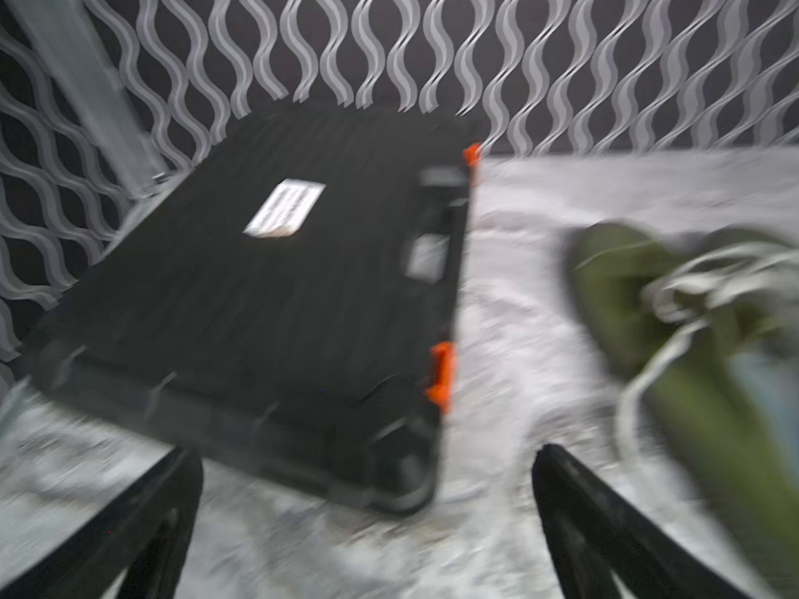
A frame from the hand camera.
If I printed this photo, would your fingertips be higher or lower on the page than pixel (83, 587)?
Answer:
In the photo, the fingertips appear higher than pixel (83, 587).
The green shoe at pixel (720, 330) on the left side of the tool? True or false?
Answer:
false
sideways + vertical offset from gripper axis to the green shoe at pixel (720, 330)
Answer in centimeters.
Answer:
Move the gripper 20.8 centimeters to the right and 3.6 centimeters down.
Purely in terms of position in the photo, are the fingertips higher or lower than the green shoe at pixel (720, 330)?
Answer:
In the photo, the fingertips appear lower than the green shoe at pixel (720, 330).
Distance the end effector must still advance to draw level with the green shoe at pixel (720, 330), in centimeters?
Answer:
Roughly 10.8 centimeters ahead of the tips.
